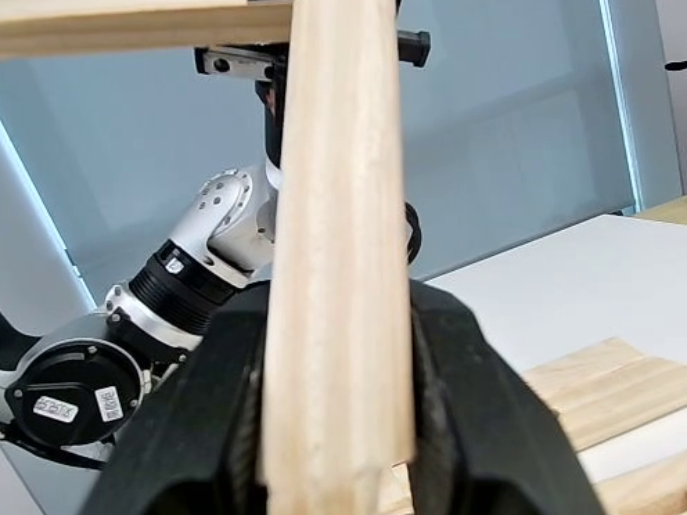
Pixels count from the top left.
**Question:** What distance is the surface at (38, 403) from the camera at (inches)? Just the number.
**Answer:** 11

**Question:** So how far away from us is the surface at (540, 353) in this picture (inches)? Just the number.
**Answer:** 15

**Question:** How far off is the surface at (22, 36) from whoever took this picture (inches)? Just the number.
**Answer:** 5

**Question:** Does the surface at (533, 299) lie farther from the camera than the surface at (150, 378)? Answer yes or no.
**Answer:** Yes.

